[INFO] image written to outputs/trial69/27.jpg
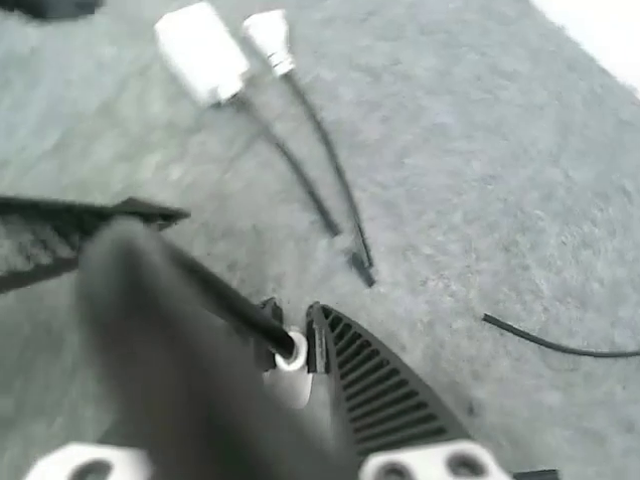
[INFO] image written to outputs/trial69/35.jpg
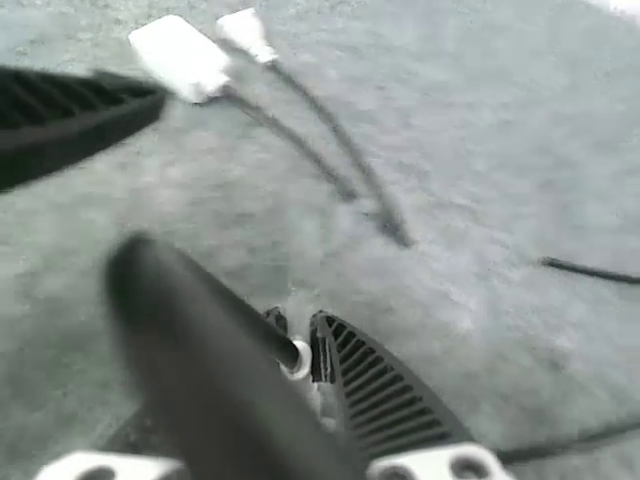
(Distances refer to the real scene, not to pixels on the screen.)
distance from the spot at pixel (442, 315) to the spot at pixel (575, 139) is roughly 0.147 m
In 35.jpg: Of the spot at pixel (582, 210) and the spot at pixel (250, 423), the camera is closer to the spot at pixel (250, 423).
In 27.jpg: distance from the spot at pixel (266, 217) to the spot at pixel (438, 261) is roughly 0.103 m
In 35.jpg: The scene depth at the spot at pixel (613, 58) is 0.306 m.
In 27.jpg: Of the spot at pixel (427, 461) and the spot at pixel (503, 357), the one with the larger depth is the spot at pixel (503, 357).
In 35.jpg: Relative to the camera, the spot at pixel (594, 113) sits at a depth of 0.280 m.
